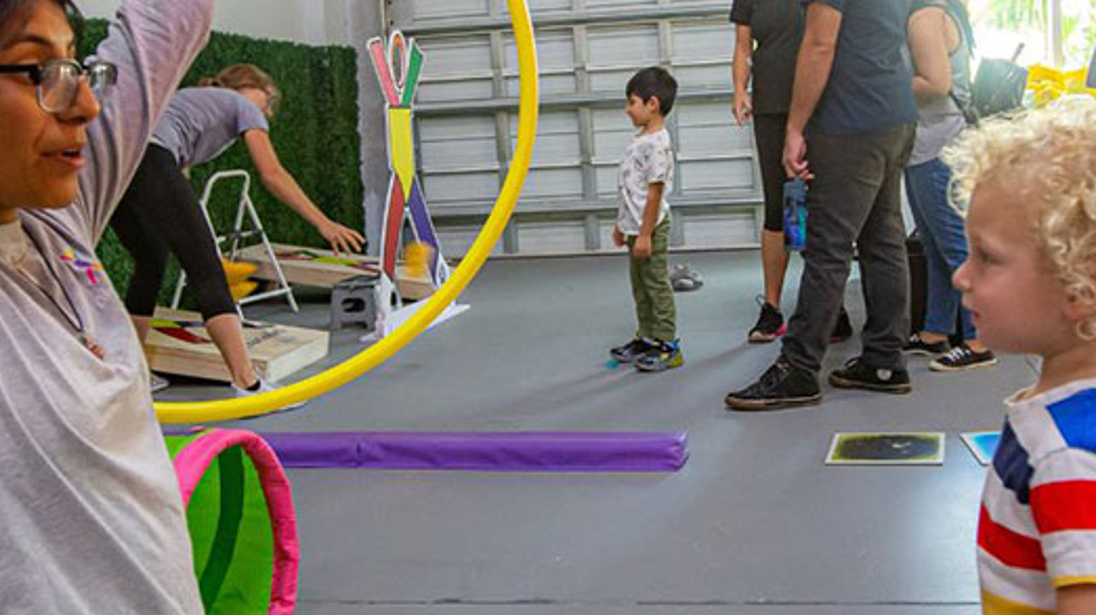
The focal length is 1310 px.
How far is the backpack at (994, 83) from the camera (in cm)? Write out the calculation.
Edge pixels: (997, 58), (997, 117)
True size ≈ 25.7 cm
Apparent size = 117 − 58 = 59 px
Distance = focal length × true size / apparent size = 1310 × 25.7 / 59 = 570.6 cm
